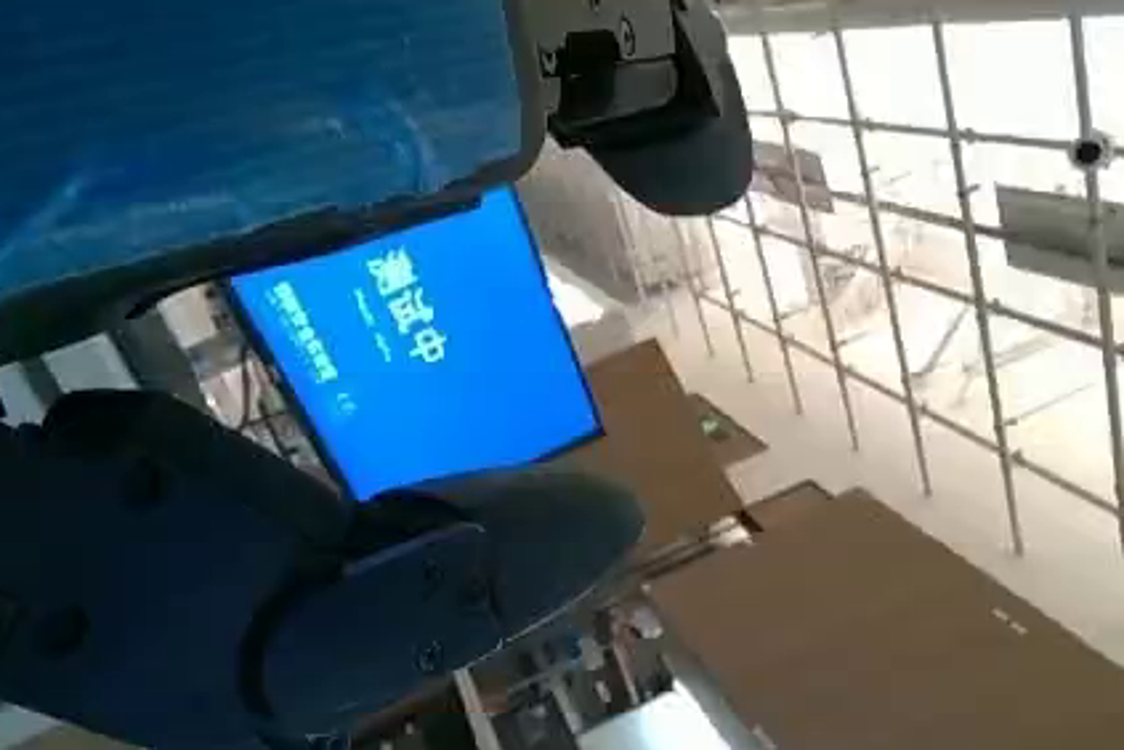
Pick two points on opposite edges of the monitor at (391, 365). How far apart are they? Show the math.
True size ≈ 35.9 cm
Opposite edges: (296, 398), (556, 311)
Size in the image = √((556 - 296)² + (398 - 311)²) = 274 px
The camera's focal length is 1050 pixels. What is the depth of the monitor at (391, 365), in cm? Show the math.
Distance from the camera = focal length · true size / size in the image = 1050 · 35.9 / 274 = 137.6 cm
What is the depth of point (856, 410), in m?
4.565
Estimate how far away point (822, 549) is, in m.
3.687
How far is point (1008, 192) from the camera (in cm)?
322.5
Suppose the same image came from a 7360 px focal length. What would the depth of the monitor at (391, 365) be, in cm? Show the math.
Distance from the camera = focal length · true size / size in the image = 7360 · 35.9 / 274 = 964.3 cm
